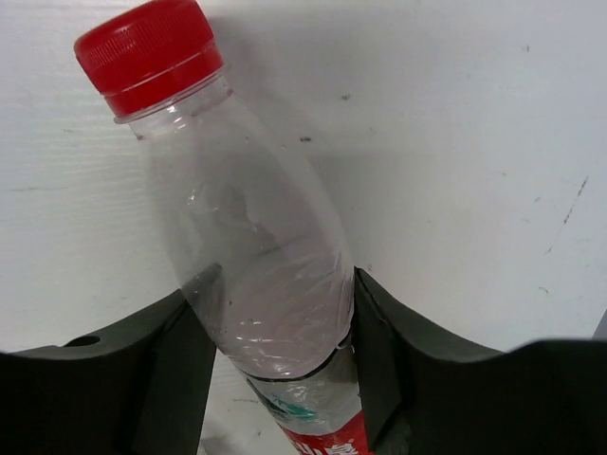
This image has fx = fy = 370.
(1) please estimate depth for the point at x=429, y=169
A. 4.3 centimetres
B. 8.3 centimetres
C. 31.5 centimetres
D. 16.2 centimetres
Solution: D
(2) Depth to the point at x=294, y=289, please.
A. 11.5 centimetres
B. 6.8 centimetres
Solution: A
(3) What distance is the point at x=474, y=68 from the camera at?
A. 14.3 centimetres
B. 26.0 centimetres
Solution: A
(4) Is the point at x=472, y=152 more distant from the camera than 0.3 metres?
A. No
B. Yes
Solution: A
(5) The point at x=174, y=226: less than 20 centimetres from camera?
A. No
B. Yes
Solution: B
